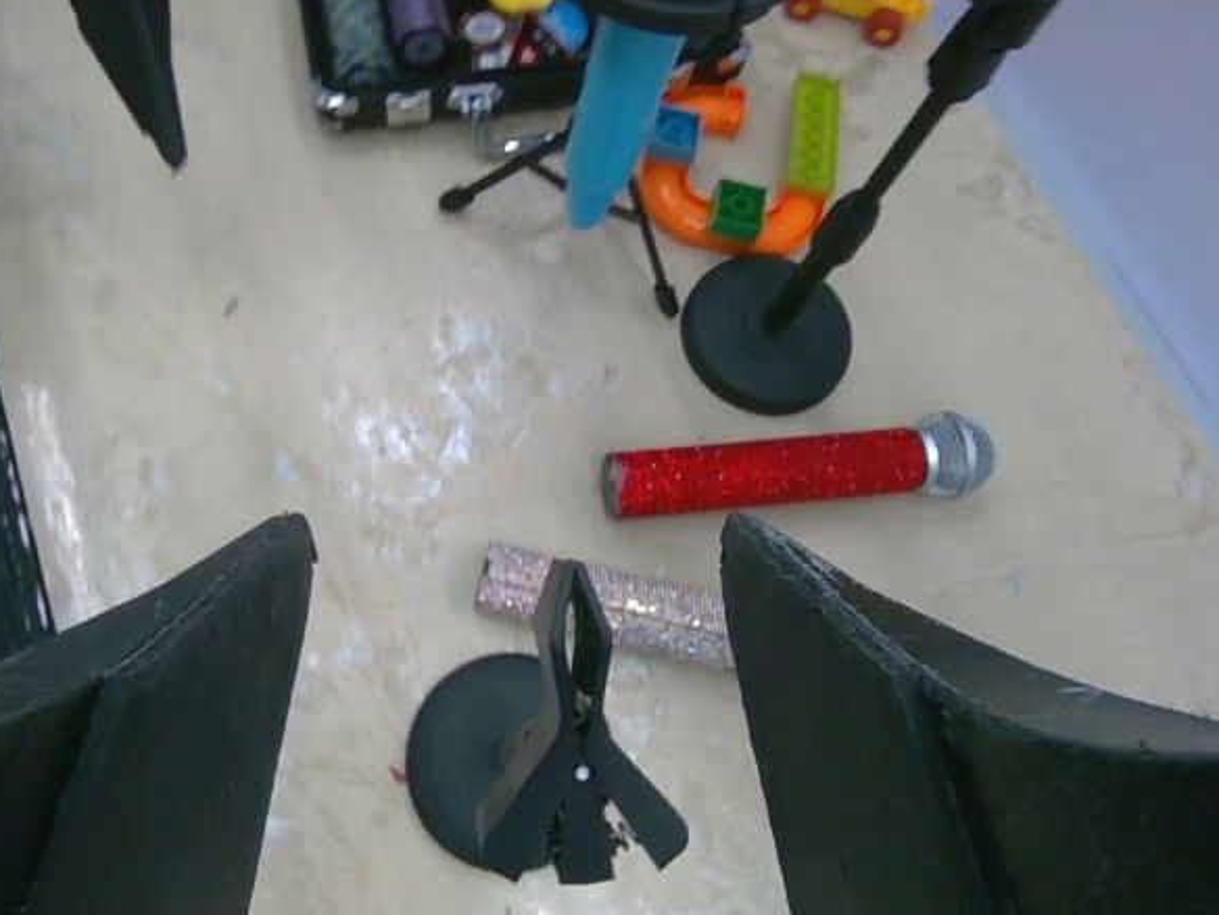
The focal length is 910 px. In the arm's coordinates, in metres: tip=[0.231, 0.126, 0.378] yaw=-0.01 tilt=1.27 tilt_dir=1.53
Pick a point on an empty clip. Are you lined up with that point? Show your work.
Empty clip: pixel (572, 748)
Going straight down, the gripper lands at: (462, 777)
Gap right in the image ≈ 0.021 m
Gap up in the image ≈ -0.015 m (measured in the arm's xy plane; from this camera angle, the point appears above the landing spot)
Image right, in the arm's axes = (cos(yaw), sin(yaw)) = (cos(-0.01), sin(-0.01)) = (1.000, -0.010)
Image up, in the arm's axes = (-sin(yaw), cos(yaw)) = (0.010, 1.000)
Move = gap right × image right + gap up × image up = 0.021 × (1.000, -0.010) + (-0.015) × (0.010, 1.000) = (0.021, -0.015) m
Target = tip + move = (0.231, 0.126) + (0.021, -0.015) = (0.252, 0.111) m
Distance to move = √(0.021² + (-0.015)²) = 0.026 m
Lined up (within 0.02 m)? 0.026 ≥ 0.02, so no
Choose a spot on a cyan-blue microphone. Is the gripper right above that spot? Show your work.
Cyan-blue microphone: pixel (620, 80)
Going straight down, the gripper lands at: (462, 777)
Gap right in the image ≈ 0.050 m
Gap up in the image ≈ 0.234 m
Image right, in the arm's axes = (cos(yaw), sin(yaw)) = (cos(-0.01), sin(-0.01)) = (1.000, -0.010)
Image up, in the arm's axes = (-sin(yaw), cos(yaw)) = (0.010, 1.000)
Move = gap right × image right + gap up × image up = 0.050 × (1.000, -0.010) + 0.234 × (0.010, 1.000) = (0.052, 0.234) m
Target = tip + move = (0.231, 0.126) + (0.052, 0.234) = (0.283, 0.360) m
Distance to move = √(0.052² + 0.234²) = 0.240 m
Lined up (within 0.02 m)? 0.240 ≥ 0.02, so no
